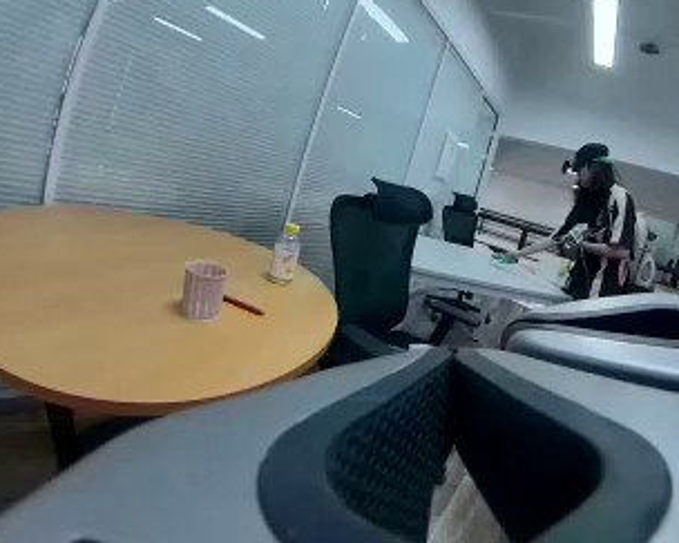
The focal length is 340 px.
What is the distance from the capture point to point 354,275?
4.309 ft

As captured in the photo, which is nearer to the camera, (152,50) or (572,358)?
(572,358)

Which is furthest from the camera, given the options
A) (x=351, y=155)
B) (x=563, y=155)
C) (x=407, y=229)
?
(x=563, y=155)

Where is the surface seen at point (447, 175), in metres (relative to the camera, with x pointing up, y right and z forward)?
(0.927, 1.033, 3.092)

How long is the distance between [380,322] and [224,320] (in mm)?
815

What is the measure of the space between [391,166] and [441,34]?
1.15 m

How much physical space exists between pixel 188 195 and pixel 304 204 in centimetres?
65.8

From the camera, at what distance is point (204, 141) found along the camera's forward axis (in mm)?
1367

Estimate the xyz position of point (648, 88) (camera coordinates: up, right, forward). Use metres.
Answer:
(2.047, 3.548, 2.444)

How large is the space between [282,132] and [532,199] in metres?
4.22

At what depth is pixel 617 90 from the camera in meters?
2.69

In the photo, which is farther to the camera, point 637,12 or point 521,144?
point 521,144

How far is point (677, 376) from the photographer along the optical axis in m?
0.07

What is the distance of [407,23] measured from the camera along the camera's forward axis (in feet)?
5.99

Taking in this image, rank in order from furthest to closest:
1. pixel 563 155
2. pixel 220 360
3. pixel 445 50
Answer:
pixel 563 155, pixel 445 50, pixel 220 360

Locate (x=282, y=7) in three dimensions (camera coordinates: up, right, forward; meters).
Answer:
(1.141, -0.334, 1.274)

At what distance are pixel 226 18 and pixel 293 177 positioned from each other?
833 millimetres

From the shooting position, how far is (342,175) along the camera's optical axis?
2030 mm

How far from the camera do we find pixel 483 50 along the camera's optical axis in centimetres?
261.6

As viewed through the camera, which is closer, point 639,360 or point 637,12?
point 639,360

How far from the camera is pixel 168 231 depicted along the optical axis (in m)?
1.18

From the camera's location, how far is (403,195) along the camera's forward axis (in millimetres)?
1279

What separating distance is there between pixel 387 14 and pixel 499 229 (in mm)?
3414
